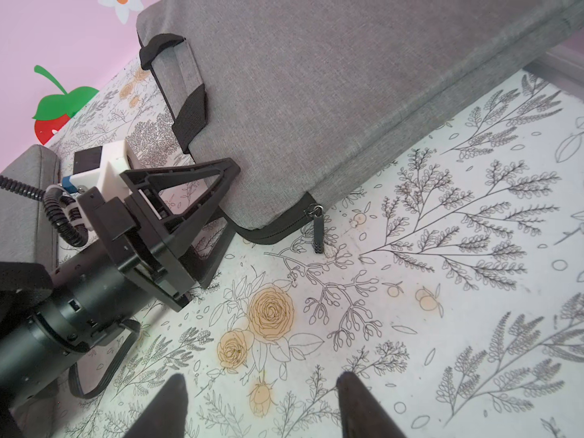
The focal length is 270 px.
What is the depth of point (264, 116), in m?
0.24
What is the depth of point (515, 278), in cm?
16.0
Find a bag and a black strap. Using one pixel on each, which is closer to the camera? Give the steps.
Bag: at (304, 89), depth ≈ 22.9 cm
Black strap: at (165, 41), depth ≈ 33.4 cm
Comparison: 22.9 < 33.4
Closer to the camera: bag
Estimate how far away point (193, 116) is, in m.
0.27
